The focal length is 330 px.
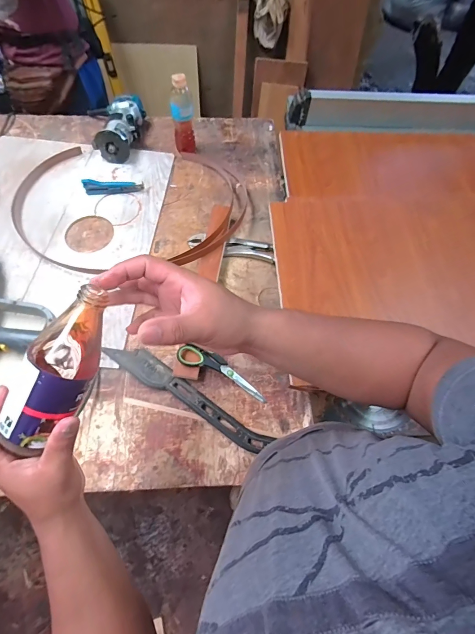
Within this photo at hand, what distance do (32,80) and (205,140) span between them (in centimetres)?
64.9

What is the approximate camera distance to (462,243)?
713 mm

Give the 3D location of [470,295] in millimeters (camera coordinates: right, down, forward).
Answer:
(468, -43, 654)

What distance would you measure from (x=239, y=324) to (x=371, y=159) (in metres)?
0.88

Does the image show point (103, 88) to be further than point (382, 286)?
Yes

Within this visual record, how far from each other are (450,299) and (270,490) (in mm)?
538

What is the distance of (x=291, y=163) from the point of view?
2.808 ft

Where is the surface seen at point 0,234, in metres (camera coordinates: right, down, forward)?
(-0.554, -0.192, 0.762)

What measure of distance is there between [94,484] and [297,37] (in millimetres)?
2032

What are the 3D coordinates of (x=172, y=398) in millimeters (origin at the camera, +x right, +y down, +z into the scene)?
(-123, 153, 616)

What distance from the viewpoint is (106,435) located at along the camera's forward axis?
1.923 feet

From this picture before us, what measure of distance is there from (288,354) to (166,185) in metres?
0.69

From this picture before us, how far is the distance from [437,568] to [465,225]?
2.475 ft

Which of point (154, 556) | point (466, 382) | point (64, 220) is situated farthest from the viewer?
point (154, 556)

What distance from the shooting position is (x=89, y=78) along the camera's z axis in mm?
1153

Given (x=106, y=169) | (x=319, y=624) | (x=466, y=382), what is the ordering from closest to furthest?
(x=319, y=624) < (x=466, y=382) < (x=106, y=169)

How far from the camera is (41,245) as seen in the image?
74.0 cm

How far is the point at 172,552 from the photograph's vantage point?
3.971ft

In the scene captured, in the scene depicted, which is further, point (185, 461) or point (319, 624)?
point (185, 461)

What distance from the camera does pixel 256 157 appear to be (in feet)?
3.03

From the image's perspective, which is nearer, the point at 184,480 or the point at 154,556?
the point at 184,480

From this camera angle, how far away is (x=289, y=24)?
156.9 centimetres

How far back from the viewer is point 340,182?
82.4 cm
